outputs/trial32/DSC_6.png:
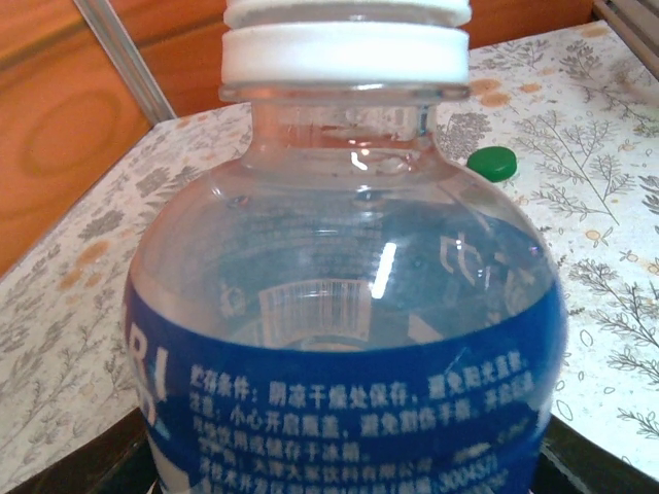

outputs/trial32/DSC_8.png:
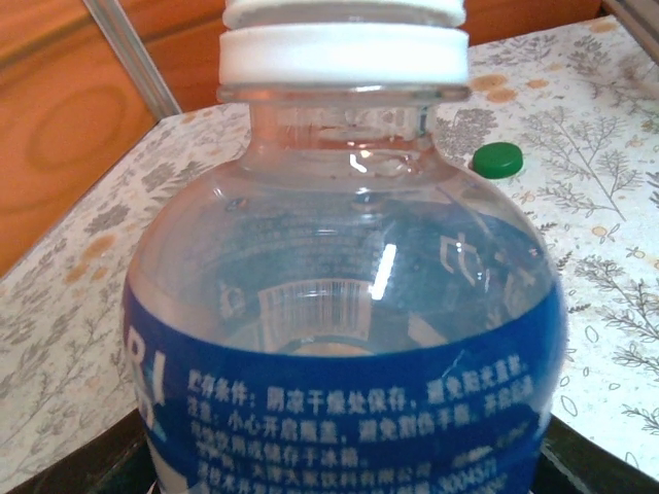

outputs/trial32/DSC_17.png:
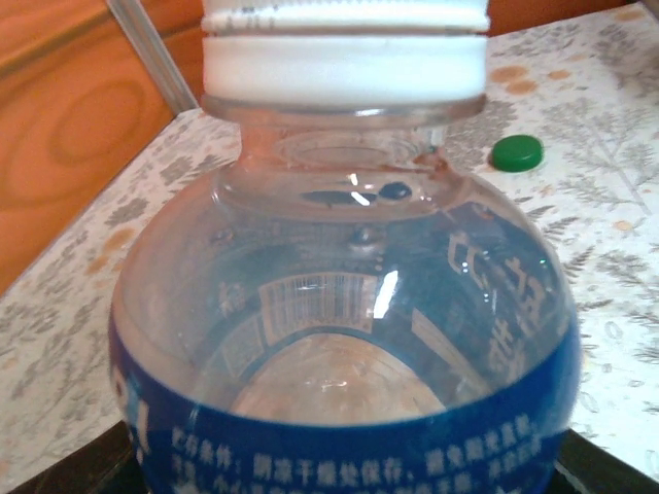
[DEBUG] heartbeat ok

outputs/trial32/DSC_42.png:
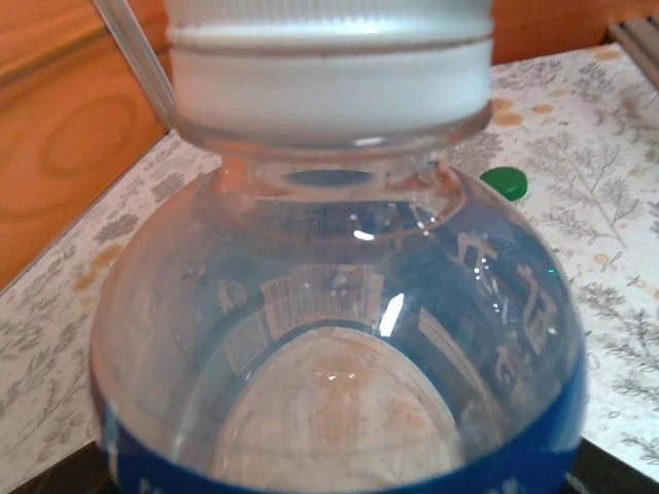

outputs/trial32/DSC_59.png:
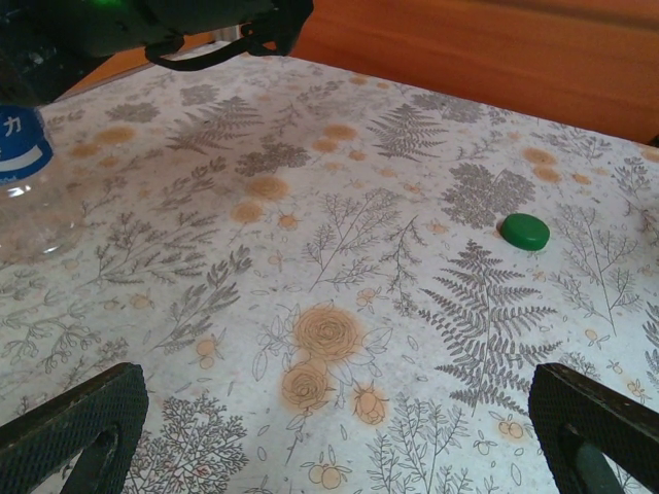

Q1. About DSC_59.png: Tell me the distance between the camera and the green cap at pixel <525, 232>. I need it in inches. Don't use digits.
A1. fourteen inches

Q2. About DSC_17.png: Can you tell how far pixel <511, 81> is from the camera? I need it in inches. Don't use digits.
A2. seventeen inches

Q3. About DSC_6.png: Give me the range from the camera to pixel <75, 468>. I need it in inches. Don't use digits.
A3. two inches

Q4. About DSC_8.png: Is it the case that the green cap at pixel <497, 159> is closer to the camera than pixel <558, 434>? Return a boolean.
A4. false

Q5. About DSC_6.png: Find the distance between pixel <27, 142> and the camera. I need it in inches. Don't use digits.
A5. twenty-two inches

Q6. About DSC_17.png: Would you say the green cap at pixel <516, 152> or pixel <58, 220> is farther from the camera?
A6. pixel <58, 220>

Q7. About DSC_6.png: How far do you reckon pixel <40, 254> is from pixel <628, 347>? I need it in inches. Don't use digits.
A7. twenty-three inches

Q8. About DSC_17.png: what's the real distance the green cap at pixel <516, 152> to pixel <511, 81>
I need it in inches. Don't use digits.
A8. six inches

